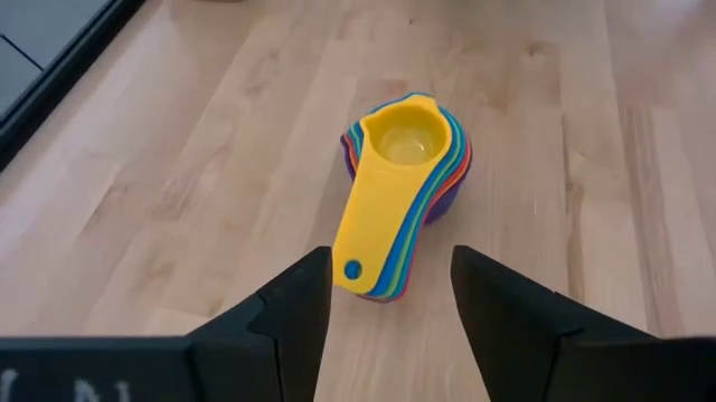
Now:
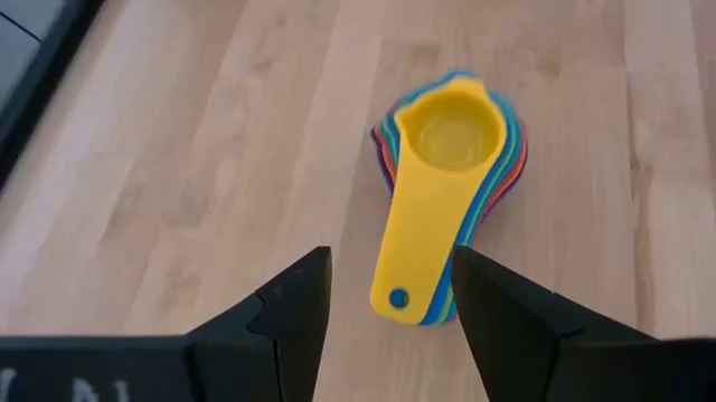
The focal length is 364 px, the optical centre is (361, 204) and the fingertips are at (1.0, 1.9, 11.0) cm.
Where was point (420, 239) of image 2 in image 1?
[374, 218]
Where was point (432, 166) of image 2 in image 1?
[388, 161]
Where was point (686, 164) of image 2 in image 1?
[612, 187]
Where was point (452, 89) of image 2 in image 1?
[409, 104]
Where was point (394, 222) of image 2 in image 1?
[352, 204]
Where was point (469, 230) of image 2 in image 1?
[417, 214]
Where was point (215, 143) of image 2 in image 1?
[203, 151]
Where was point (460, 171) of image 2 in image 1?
[411, 165]
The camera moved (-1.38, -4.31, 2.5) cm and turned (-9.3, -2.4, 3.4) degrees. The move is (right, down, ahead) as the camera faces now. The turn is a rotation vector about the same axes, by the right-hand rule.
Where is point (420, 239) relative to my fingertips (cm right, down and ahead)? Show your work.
Match in image 1: (374, 218)
Lens distortion: small
Without the rotation = (374, 218) rotated by (9.3, 2.4, -3.4) degrees = (389, 157)
Parallax in y = 157 - 239 = -82 px
Pixels from centre = 157 - 204 = -47 px
Depth = (focal length * move down - pixels from centre * move ahead) / parallax = (364 * (-4.31) - (-47) * 2.5) / (-82) = (-1568.84 - (-117.5)) / (-82) = -1451.34 / (-82) = 17.7 cm
Right of the camera = (x - centre x) * depth / focal length = (420 - 361) * 17.7 / 364 = 2.9 cm
Down from the camera = (y - centre y) * depth / focal length = (239 - 204) * 17.7 / 364 = 1.7 cm
Offset = (right, down, depth) - fingertips = (2.9, 1.7, 17.7) - (1.0, 1.9, 11.0) = (1.9, -0.2, 6.7) cm
Between the fingers? no
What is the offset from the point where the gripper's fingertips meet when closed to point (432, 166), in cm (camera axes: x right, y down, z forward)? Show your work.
Match in image 1: (388, 161)
Lens distortion: small
Without the rotation = (388, 161) rotated by (9.3, 2.4, -3.4) degrees = (400, 97)
Parallax in y = 97 - 166 = -69 px
Pixels from centre = 97 - 204 = -107 px
Depth = (focal length * move down - pixels from centre * move ahead) / parallax = (364 * (-4.31) - (-107) * 2.5) / (-69) = (-1568.84 - (-267.5)) / (-69) = -1301.34 / (-69) = 18.9 cm
Right of the camera = (x - centre x) * depth / focal length = (432 - 361) * 18.9 / 364 = 3.7 cm
Down from the camera = (y - centre y) * depth / focal length = (166 - 204) * 18.9 / 364 = -2.0 cm
Offset = (right, down, depth) - fingertips = (3.7, -2.0, 18.9) - (1.0, 1.9, 11.0) = (2.7, -3.9, 7.9) cm
Between the fingers? no
